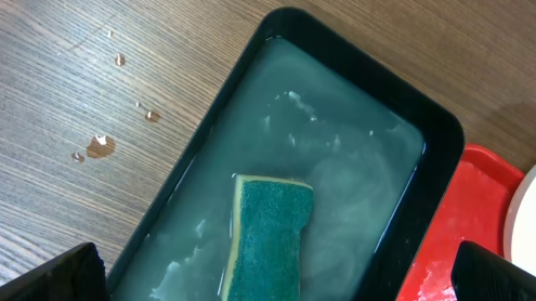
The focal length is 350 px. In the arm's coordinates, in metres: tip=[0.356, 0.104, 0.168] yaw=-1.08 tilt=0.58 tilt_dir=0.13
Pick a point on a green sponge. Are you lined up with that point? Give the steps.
Green sponge: at (272, 203)
Where the gripper would land: (223, 198)
Gap right in the picture ≈ 0.032 m
Gap up in the picture ≈ 0.000 m
Picture right, in the arm's axes = (cos(yaw), sin(yaw)) = (cos(-1.08), sin(-1.08)) = (0.471, -0.882)
Picture up, in the arm's axes = (-sin(yaw), cos(yaw)) = (0.882, 0.471)
Move = gap right · picture right + gap up · picture up = 0.032 · (0.471, -0.882) + 0.000 · (0.882, 0.471) = (0.015, -0.028) m
Goal = tip + move = (0.356, 0.104) + (0.015, -0.028) = (0.371, 0.076) m
Distance to move = √(0.015² + (-0.028)²) = 0.032 m
Lined up (within 0.02 m)? 0.032 ≥ 0.02, so no
